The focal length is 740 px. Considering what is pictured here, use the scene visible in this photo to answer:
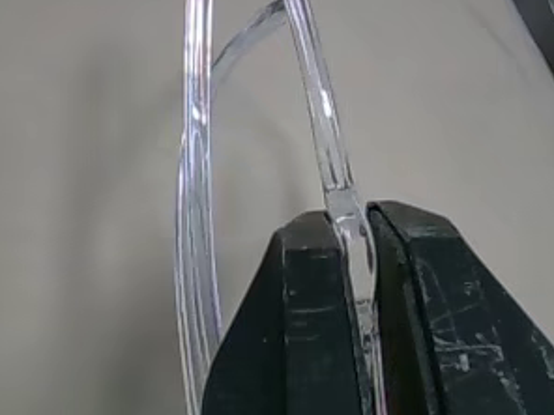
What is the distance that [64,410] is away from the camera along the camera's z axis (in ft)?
0.45

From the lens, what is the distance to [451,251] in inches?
3.17

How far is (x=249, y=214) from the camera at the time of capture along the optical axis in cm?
15.2

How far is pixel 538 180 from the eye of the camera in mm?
157

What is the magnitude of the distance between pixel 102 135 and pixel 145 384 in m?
0.06

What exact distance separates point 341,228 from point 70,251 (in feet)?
0.26

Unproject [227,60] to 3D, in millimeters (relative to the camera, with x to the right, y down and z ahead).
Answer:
(-11, -32, 160)

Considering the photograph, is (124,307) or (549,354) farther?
(124,307)

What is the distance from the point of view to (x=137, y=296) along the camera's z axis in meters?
0.15

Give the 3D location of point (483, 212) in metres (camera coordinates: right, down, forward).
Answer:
(0.043, 0.001, 0.153)

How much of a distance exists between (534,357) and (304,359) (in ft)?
0.07

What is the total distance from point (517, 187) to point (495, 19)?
0.05 meters

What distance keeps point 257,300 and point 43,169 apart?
9.7 centimetres

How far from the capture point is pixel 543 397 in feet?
0.21

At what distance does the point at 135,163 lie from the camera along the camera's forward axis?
0.16 metres

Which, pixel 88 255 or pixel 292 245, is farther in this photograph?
pixel 88 255

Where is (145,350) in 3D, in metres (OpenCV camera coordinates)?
(-0.025, 0.027, 0.142)

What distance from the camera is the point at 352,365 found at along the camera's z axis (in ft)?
0.22

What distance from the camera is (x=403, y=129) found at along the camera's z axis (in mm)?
161

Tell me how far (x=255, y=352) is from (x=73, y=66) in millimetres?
118

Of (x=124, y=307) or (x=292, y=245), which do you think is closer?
(x=292, y=245)
